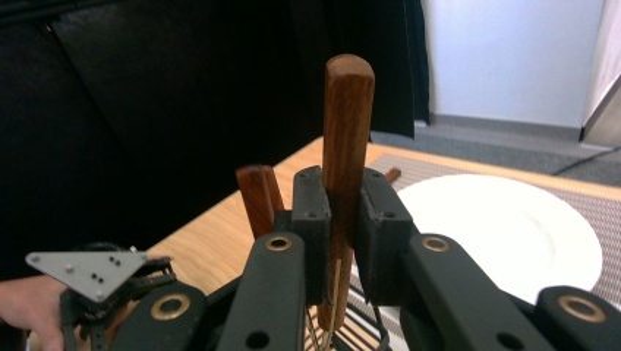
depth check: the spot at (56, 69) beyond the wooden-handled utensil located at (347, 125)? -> Yes
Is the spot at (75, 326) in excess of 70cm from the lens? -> No
